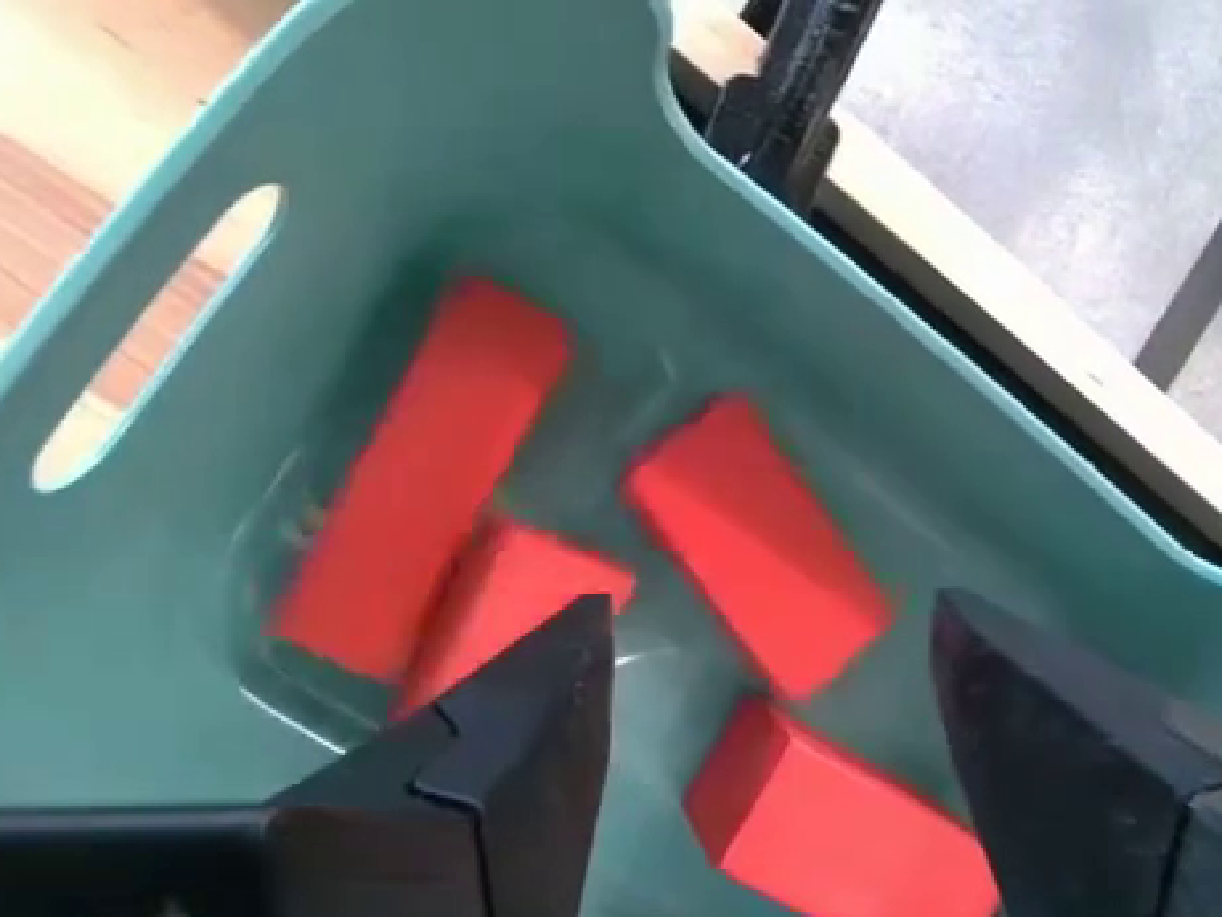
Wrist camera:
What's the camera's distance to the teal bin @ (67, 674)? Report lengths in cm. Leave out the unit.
13.1
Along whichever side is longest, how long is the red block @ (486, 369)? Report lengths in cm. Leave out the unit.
7.6
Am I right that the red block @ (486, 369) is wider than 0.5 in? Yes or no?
Yes.
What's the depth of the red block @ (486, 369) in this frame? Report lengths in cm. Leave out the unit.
16.5
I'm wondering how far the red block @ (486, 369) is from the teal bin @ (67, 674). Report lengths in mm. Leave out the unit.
83
